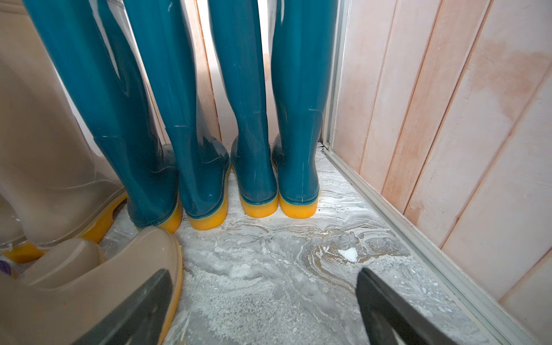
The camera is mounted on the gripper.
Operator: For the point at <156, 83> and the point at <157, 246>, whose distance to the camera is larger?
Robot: The more distant is the point at <157, 246>.
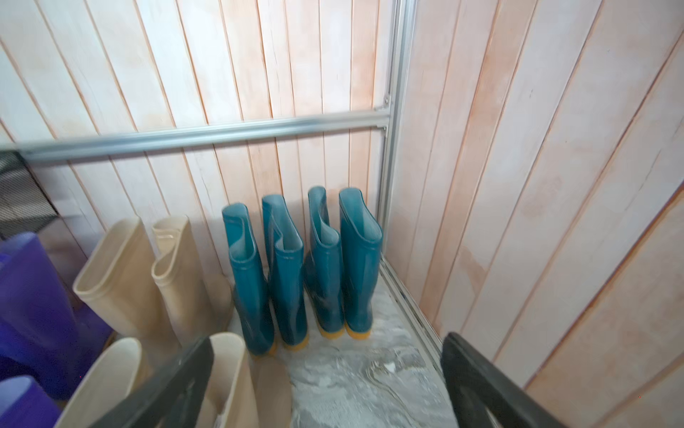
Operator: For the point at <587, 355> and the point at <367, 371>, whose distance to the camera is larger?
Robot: The more distant is the point at <367, 371>.
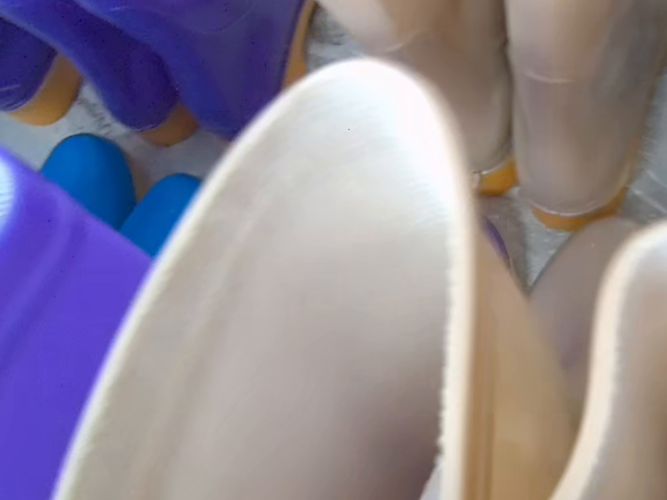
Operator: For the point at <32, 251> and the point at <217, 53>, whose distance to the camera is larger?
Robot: The more distant is the point at <217, 53>.
